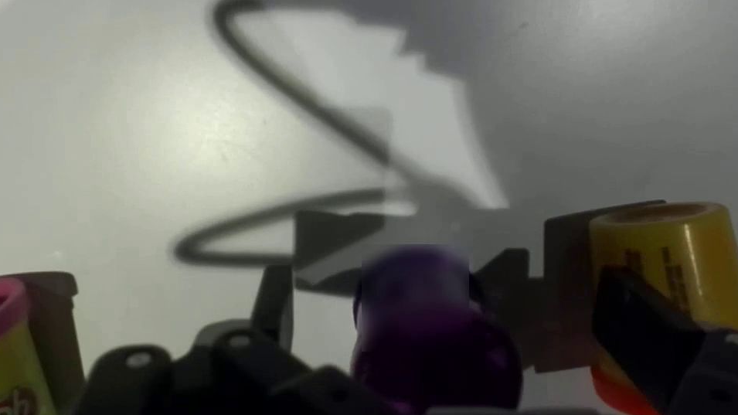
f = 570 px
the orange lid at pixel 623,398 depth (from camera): 17.4 centimeters
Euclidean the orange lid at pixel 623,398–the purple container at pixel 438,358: 6.7 centimeters
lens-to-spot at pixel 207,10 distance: 18.1 centimeters
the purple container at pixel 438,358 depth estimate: 14.5 centimeters
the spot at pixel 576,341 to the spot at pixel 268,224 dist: 11.9 centimeters
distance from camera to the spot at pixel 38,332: 20.7 centimeters
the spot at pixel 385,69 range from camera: 18.7 centimeters
